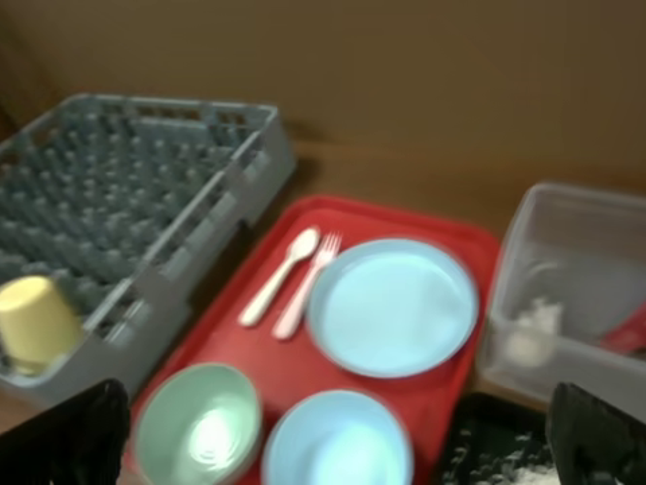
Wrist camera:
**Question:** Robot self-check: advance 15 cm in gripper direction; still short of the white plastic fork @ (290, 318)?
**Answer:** Yes.

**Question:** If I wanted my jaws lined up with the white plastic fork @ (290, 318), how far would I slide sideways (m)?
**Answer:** Probably 0.058 m left.

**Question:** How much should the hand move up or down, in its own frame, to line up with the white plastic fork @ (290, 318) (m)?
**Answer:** Move 0.222 m down.

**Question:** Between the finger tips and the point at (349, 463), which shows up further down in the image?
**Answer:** The point at (349, 463) is further down in the image.

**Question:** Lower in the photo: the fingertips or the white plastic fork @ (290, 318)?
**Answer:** In the photo, the fingertips appear lower than the white plastic fork @ (290, 318).

